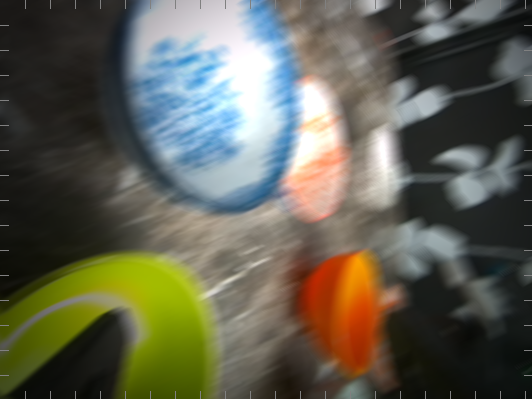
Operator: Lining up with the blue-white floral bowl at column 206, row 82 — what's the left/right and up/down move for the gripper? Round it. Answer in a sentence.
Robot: Move 1 inch left and 2 inches up.
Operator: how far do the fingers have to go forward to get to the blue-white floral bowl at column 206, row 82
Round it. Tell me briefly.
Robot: 5 inches or so.
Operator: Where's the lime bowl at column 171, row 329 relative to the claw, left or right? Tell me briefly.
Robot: Going by the photo, left.
